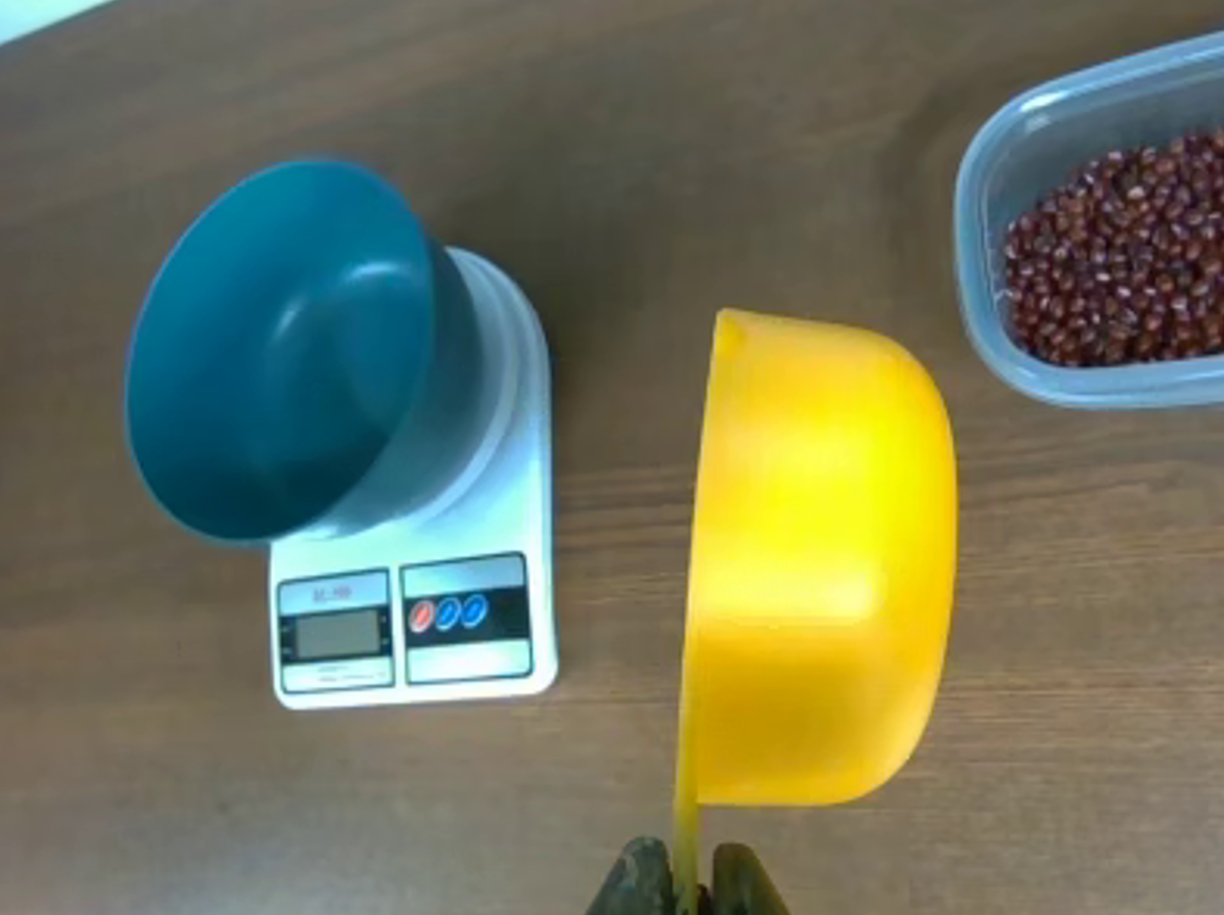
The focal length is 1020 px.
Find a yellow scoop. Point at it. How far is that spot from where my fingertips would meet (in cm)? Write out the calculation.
Where the fingertips would meet: at (699, 892), depth ≈ 9.5 cm
Yellow scoop: at (823, 471), depth ≈ 10.1 cm
Forward = object depth - fingertip depth = 10.1 - 9.5 = 0.6 cm
Right of the fingertips ≈ 1.2 cm
Down from the fingertips ≈ -4.0 cm
Total distance = sqrt(forward^2 + right^2 + down^2) = sqrt(0.6^2 + 1.2^2 + (-4.0)^2) = 4.2 cm
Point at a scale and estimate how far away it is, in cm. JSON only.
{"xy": [409, 602], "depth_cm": 47.0}
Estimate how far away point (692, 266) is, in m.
0.473
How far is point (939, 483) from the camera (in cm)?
10.6
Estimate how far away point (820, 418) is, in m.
0.103
